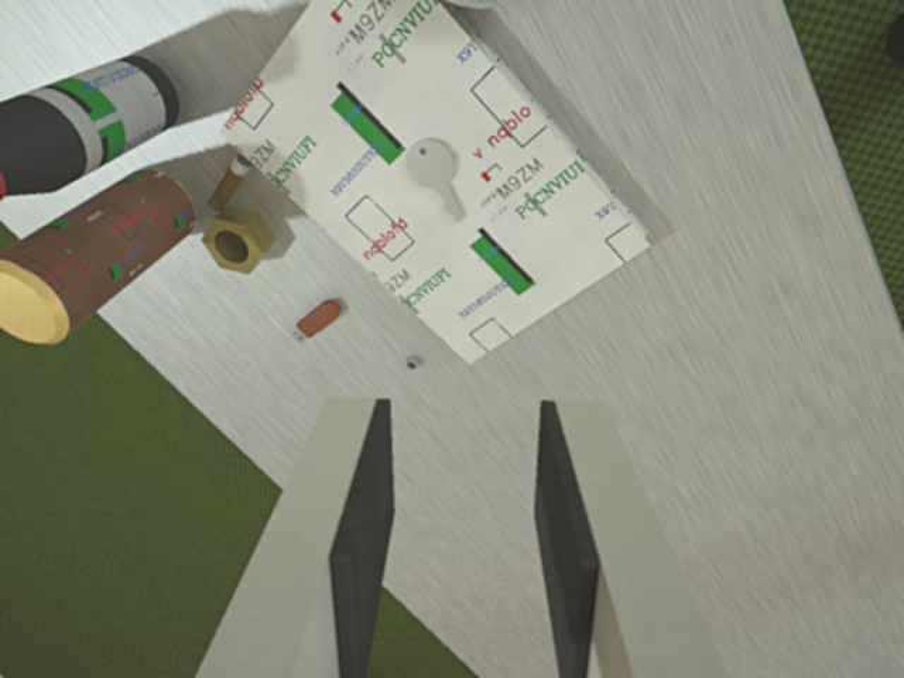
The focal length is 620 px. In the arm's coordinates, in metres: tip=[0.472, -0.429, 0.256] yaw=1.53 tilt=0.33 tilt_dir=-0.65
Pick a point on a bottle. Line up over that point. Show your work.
Bottle: at (82, 125)
Going straight down, the gripper lands at: (575, 56)
Gap right in the image ≈ -0.239 m
Gap up in the image ≈ -0.027 m
Image right, in the arm's axes = (cos(yaw), sin(yaw)) = (cos(1.53), sin(1.53)) = (0.041, 0.999)
Image up, in the arm's axes = (-sin(yaw), cos(yaw)) = (-0.999, 0.041)
Move = gap right × image right + gap up × image up = -0.239 × (0.041, 0.999) + (-0.027) × (-0.999, 0.041) = (0.017, -0.240) m
Goal = tip + move = (0.472, -0.429) + (0.017, -0.240) = (0.489, -0.669) m
Length of the move = √(0.017² + (-0.240)²) = 0.241 m
Already lined up (within 0.02 m)? 0.241 ≥ 0.02, so no
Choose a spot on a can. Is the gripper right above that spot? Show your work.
Can: at (91, 254)
Going straight down, the gripper lands at: (575, 56)
Gap right in the image ≈ -0.249 m
Gap up in the image ≈ -0.094 m
Image right, in the arm's axes = (cos(yaw), sin(yaw)) = (cos(1.53), sin(1.53)) = (0.041, 0.999)
Image up, in the arm's axes = (-sin(yaw), cos(yaw)) = (-0.999, 0.041)
Move = gap right × image right + gap up × image up = -0.249 × (0.041, 0.999) + (-0.094) × (-0.999, 0.041) = (0.084, -0.253) m
Goal = tip + move = (0.472, -0.429) + (0.084, -0.253) = (0.556, -0.682) m
Length of the move = √(0.084² + (-0.253)²) = 0.267 m
Lined up (within 0.02 m)? 0.267 ≥ 0.02, so no
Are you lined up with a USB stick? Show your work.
USB stick: at (315, 321)
Going straight down, the gripper lands at: (575, 56)
Gap right in the image ≈ -0.166 m
Gap up in the image ≈ -0.188 m
Image right, in the arm's axes = (cos(yaw), sin(yaw)) = (cos(1.53), sin(1.53)) = (0.041, 0.999)
Image up, in the arm's axes = (-sin(yaw), cos(yaw)) = (-0.999, 0.041)
Move = gap right × image right + gap up × image up = -0.166 × (0.041, 0.999) + (-0.188) × (-0.999, 0.041) = (0.181, -0.174) m
Goal = tip + move = (0.472, -0.429) + (0.181, -0.174) = (0.653, -0.603) m
Length of the move = √(0.181² + (-0.174)²) = 0.251 m
Lined up (within 0.02 m)? 0.251 ≥ 0.02, so no
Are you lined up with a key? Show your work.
Key: at (434, 171)
Going straight down, the gripper lands at: (575, 56)
Gap right in the image ≈ -0.071 m
Gap up in the image ≈ -0.060 m
Image right, in the arm's axes = (cos(yaw), sin(yaw)) = (cos(1.53), sin(1.53)) = (0.041, 0.999)
Image up, in the arm's axes = (-sin(yaw), cos(yaw)) = (-0.999, 0.041)
Move = gap right × image right + gap up × image up = -0.071 × (0.041, 0.999) + (-0.060) × (-0.999, 0.041) = (0.057, -0.073) m
Goal = tip + move = (0.472, -0.429) + (0.057, -0.073) = (0.529, -0.502) m
Length of the move = √(0.057² + (-0.073)²) = 0.093 m
Lined up (within 0.02 m)? 0.093 ≥ 0.02, so no
